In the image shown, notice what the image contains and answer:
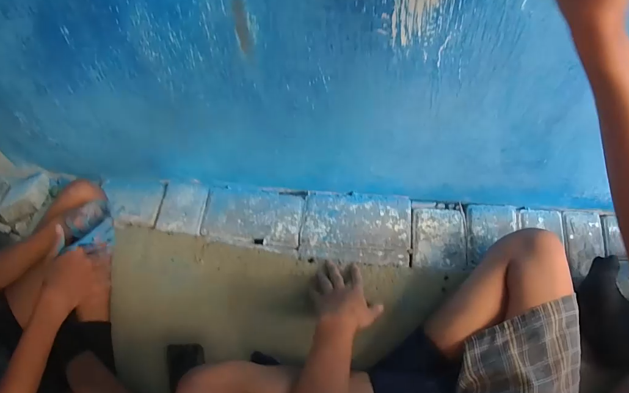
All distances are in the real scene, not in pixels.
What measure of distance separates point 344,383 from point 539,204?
0.536m

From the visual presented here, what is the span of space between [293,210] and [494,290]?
41.0 cm

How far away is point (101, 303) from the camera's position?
645mm

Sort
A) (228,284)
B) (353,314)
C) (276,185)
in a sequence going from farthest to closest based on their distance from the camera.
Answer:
(276,185) > (228,284) > (353,314)

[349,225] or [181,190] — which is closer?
[349,225]

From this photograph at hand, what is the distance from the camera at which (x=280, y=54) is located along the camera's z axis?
0.445 m

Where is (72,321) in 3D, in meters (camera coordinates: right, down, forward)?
(-0.519, 0.260, 0.638)

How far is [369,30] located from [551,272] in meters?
0.438

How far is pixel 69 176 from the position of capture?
888 mm

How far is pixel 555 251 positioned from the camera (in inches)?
19.71

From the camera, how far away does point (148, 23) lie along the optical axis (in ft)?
1.369

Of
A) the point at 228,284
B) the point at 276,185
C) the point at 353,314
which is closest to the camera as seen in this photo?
the point at 353,314

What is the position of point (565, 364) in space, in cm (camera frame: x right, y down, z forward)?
(35.0, 24.8, 41.0)

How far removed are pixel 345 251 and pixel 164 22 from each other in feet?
1.642

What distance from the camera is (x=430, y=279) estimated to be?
64.9cm

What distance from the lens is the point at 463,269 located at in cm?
65.3

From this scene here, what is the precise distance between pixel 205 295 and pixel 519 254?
55.7 centimetres

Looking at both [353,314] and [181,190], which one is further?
[181,190]

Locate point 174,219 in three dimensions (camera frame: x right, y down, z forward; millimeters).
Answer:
(-305, 50, 775)

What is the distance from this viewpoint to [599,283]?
52.3cm

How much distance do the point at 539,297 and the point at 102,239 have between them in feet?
2.329

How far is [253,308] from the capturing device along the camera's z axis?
0.653 metres
